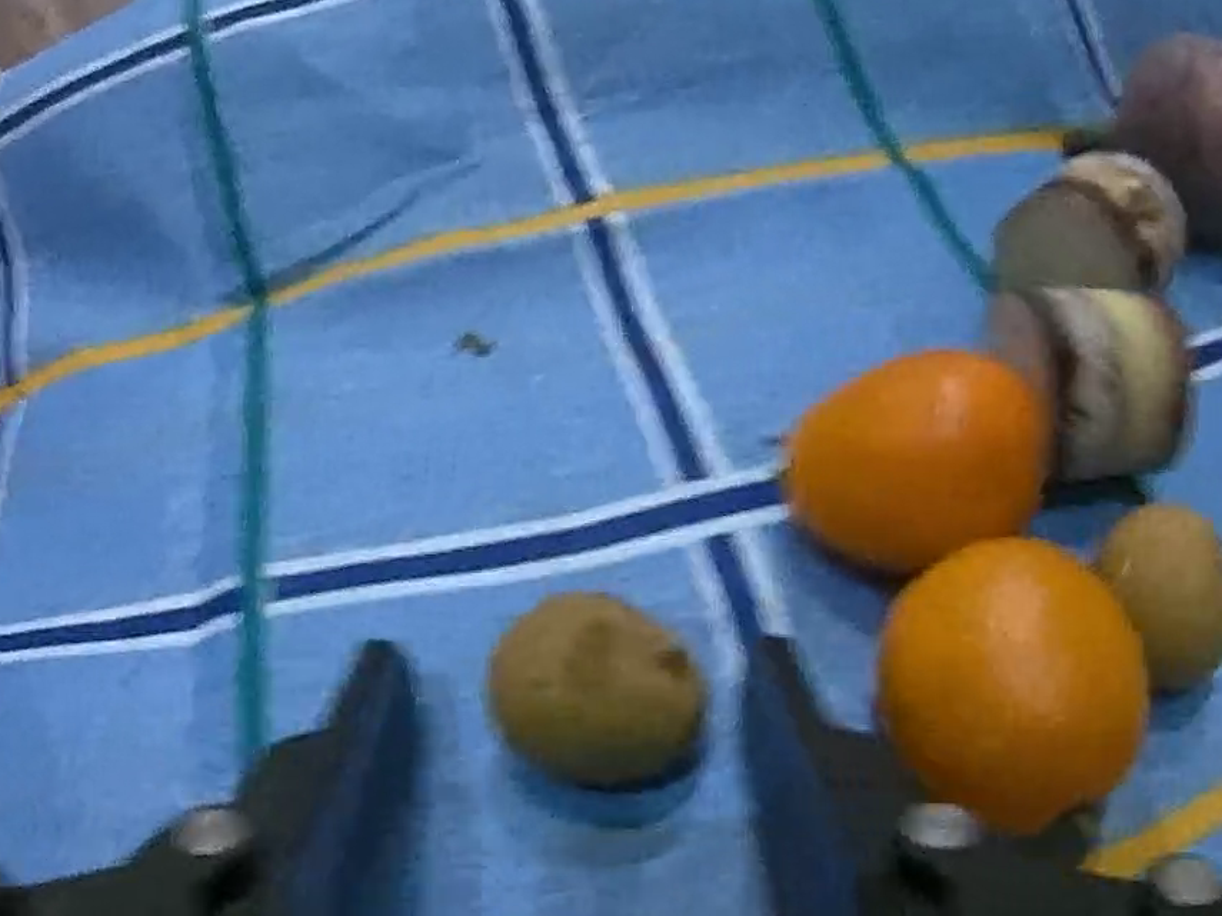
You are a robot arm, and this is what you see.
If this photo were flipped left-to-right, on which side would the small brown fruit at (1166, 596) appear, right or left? Left.
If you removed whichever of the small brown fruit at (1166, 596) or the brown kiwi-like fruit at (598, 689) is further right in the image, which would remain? The brown kiwi-like fruit.
